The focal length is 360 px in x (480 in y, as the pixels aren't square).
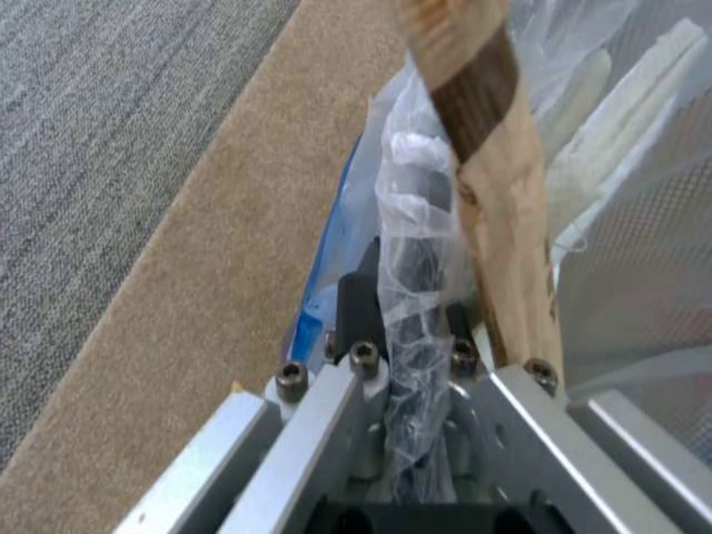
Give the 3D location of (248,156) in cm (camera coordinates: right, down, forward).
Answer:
(-12.7, -10.2, 42.8)

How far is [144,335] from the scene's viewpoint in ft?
1.13

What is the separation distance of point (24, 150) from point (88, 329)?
17.9cm

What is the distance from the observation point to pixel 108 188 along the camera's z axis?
387 mm

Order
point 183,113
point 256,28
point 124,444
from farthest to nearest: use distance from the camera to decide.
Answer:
point 256,28 > point 183,113 > point 124,444

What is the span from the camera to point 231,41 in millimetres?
483

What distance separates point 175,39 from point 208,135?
0.412 feet

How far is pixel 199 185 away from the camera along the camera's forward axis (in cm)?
40.4

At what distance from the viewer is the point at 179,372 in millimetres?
340

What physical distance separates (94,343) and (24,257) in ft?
0.33

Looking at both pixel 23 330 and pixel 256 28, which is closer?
pixel 23 330

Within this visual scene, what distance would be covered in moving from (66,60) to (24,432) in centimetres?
32.8

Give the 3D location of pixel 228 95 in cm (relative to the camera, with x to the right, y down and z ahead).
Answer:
(-16.0, -16.7, 45.4)

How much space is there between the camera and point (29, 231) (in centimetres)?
35.7

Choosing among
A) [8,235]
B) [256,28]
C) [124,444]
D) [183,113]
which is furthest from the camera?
[256,28]

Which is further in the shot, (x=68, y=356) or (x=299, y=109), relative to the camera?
(x=299, y=109)

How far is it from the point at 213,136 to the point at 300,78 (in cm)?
12.9

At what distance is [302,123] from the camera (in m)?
0.46

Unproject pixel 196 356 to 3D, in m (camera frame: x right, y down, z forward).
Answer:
(-0.154, 0.062, 0.347)

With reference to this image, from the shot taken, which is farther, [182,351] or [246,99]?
[246,99]

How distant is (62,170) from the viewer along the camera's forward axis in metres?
0.38

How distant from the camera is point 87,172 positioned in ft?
1.27

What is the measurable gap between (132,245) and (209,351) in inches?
4.79
